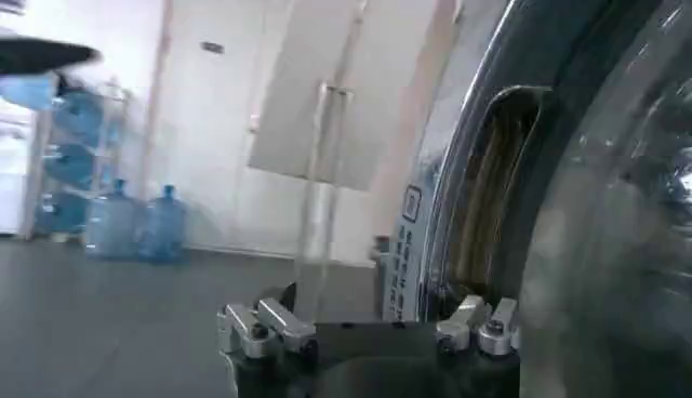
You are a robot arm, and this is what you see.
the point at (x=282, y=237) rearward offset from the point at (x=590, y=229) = 315 centimetres
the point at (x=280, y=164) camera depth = 138 centimetres
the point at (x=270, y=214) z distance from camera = 332 centimetres
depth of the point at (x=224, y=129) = 319 centimetres
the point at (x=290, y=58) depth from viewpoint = 128 centimetres
